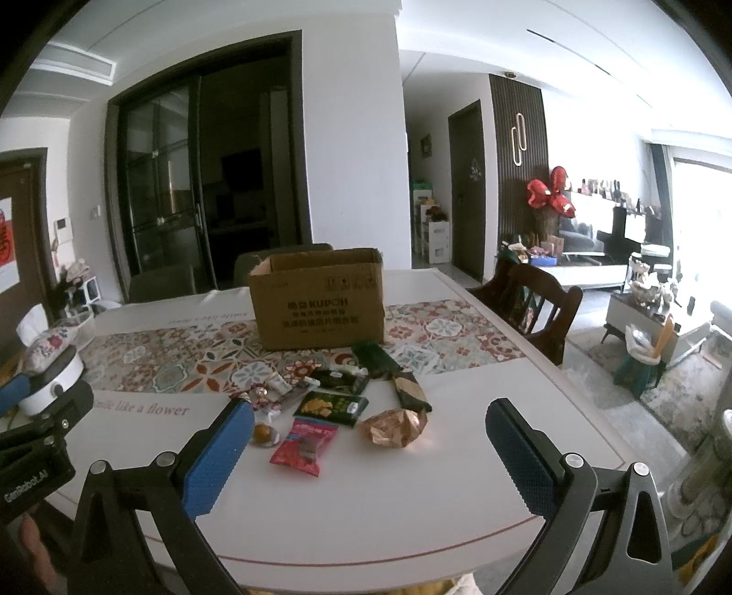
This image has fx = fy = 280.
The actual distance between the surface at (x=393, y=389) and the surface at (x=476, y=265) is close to 10 ft.
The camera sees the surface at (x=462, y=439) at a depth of 1 ft.
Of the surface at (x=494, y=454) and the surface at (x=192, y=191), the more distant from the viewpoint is the surface at (x=192, y=191).
